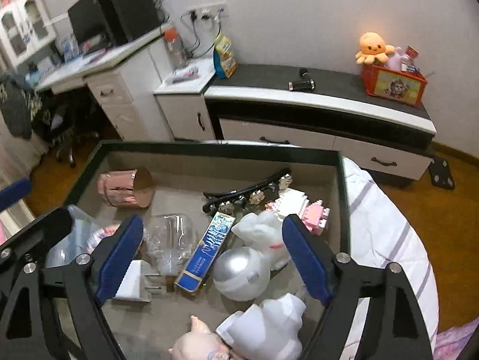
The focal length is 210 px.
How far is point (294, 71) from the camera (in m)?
0.959
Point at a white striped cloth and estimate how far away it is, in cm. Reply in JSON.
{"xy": [383, 237], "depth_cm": 13.9}
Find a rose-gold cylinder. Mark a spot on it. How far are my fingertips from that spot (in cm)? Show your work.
Where the fingertips would meet: at (213, 219), depth: about 12.9 cm
Rose-gold cylinder: at (131, 189), depth: about 20.6 cm
Forward = object depth - fingertip depth = 20.6 - 12.9 = 7.7 cm
Right of the fingertips: about -8.4 cm
Down from the fingertips: about -0.8 cm
Distance = sqrt(forward^2 + right^2 + down^2) = sqrt(7.7^2 + (-8.4)^2 + (-0.8)^2) = 11.4 cm
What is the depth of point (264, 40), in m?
0.961
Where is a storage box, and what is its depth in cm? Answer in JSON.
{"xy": [184, 170], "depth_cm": 23.2}
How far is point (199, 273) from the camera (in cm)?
15.4
